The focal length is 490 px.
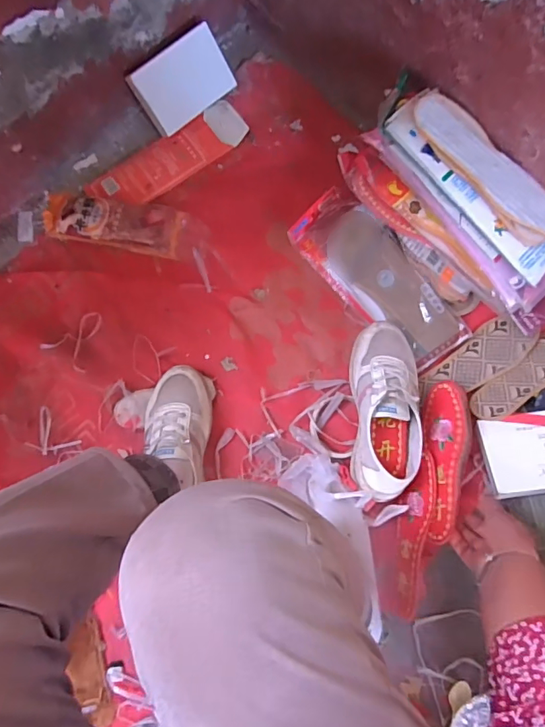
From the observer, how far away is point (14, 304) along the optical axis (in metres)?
0.77

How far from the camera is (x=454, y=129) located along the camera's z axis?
63.7 centimetres

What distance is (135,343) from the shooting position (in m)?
0.76

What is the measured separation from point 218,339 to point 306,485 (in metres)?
0.26

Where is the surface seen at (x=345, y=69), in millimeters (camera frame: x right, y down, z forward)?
(119, -485, 799)

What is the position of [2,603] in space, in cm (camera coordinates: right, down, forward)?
(-17.9, 15.8, 32.5)

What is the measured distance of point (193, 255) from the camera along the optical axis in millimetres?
776

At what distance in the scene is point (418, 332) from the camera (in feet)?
2.47

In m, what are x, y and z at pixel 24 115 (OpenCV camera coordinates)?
(-0.357, -0.357, 0.693)

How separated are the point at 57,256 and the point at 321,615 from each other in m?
0.72

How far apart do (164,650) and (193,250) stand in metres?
0.62

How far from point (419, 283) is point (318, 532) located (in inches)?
20.66

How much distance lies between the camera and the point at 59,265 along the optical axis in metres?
0.79

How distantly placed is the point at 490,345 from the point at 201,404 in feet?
1.48

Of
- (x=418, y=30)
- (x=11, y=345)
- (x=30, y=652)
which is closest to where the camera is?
(x=30, y=652)

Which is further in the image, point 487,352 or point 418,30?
point 487,352

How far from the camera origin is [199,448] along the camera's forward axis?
689 millimetres

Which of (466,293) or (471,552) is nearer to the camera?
(471,552)

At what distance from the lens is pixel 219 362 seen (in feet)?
2.48

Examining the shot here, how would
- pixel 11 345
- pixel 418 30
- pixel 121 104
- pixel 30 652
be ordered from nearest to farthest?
pixel 30 652 < pixel 418 30 < pixel 11 345 < pixel 121 104

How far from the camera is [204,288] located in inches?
30.28

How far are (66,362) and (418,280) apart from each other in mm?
552

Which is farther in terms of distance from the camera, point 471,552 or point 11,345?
point 11,345
